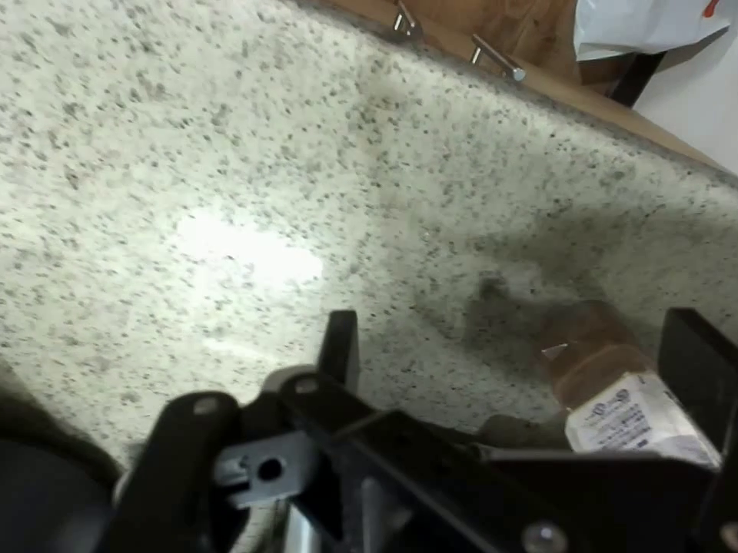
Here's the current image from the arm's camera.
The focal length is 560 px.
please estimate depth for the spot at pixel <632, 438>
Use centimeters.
Somewhere near 27.0 cm.
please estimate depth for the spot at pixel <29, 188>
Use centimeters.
Somewhere near 32.3 cm.
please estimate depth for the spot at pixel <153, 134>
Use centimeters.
Somewhere near 30.7 cm.
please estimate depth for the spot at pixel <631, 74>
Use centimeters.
Somewhere near 102.6 cm.
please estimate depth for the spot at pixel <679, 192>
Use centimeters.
Somewhere near 32.8 cm.
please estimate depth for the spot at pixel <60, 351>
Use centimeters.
Somewhere near 38.2 cm.
